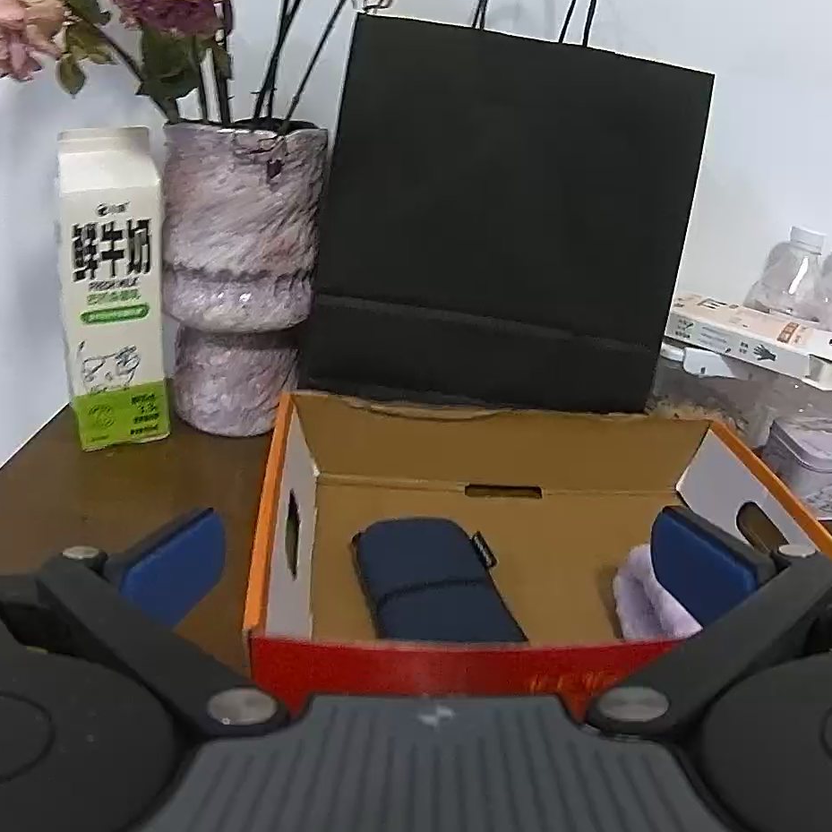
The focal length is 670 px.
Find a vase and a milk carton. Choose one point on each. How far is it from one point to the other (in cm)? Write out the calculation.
Vase: pixel (241, 192), depth ≈ 43.1 cm
Milk carton: pixel (111, 209), depth ≈ 40.8 cm
Offset in the image plane ≈ 8.8 cm
Depth offset = 43.1 - 40.8 = 2.3 cm
Straight-line distance = sqrt(offset in the image plane^2 + depth offset^2) = sqrt(8.8^2 + 2.3^2) = 9.1 cm
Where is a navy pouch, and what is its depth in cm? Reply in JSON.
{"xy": [424, 577], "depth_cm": 34.4}
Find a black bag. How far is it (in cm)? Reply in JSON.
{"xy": [514, 184], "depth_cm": 44.3}
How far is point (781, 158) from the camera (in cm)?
53.2
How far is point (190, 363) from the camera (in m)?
0.497
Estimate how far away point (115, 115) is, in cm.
53.3
